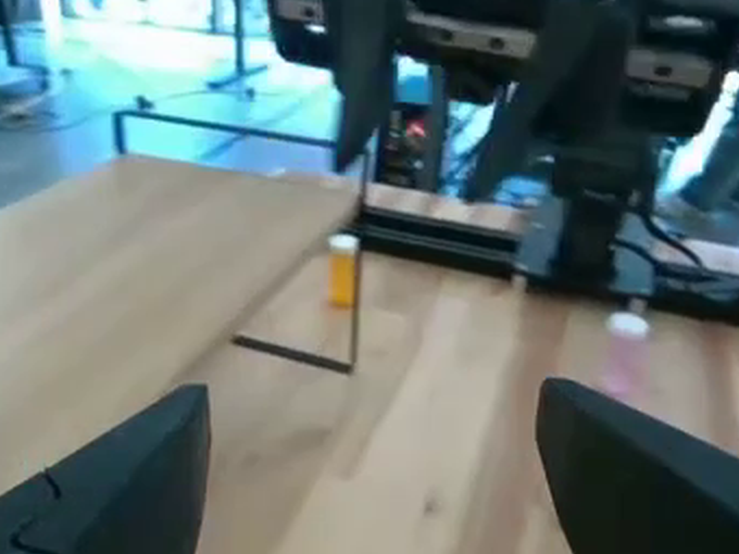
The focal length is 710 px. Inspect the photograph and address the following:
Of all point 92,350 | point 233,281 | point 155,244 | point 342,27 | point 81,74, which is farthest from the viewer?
point 81,74

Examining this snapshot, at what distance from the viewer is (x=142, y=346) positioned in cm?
31.4

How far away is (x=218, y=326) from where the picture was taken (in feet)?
1.092

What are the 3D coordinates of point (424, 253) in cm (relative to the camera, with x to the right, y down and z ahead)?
(5.5, -2.5, 74.3)

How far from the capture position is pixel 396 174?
2759mm

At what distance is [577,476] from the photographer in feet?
0.312

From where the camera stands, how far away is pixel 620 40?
0.810 feet

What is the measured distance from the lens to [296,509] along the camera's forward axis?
42.7cm

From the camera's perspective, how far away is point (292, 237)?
430mm

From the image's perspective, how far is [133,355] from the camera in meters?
0.306

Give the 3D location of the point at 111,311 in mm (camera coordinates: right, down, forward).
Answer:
(-127, 17, 337)

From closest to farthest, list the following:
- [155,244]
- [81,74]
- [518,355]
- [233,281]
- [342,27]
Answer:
[342,27] < [233,281] < [155,244] < [518,355] < [81,74]

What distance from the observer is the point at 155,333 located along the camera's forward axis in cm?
32.4

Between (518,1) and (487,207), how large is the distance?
0.617 meters

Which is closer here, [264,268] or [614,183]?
[264,268]

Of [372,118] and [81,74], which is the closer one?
[372,118]

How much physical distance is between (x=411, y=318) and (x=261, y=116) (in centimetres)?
338.7

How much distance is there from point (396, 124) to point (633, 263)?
6.935 feet

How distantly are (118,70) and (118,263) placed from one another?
4.599 metres

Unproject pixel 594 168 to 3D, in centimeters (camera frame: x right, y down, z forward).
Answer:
(19.7, -9.6, 64.6)

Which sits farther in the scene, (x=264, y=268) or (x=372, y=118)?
(x=264, y=268)

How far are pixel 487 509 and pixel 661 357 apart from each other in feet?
0.841

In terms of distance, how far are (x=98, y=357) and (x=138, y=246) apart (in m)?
0.115
